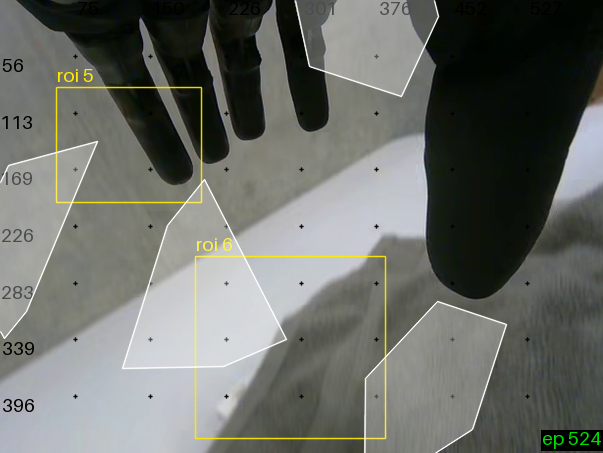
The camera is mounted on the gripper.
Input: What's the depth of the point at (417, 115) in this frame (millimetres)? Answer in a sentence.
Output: It's about 1061 millimeters away.
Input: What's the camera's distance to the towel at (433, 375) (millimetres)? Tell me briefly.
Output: Estimated at 207 millimeters.
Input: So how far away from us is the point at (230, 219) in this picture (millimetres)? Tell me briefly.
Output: Looks like 777 millimeters.
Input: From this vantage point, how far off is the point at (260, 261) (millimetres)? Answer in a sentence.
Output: It's roughly 585 millimeters from the lens.
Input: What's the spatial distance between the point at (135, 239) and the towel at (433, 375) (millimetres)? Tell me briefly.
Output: Looks like 599 millimeters.
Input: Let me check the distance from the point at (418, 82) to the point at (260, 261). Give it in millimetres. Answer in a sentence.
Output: I'd say 754 millimeters.
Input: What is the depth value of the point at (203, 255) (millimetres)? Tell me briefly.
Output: 747 millimeters.
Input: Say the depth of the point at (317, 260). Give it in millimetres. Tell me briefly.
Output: 500 millimeters.
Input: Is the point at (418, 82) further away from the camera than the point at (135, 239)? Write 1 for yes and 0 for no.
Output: 1
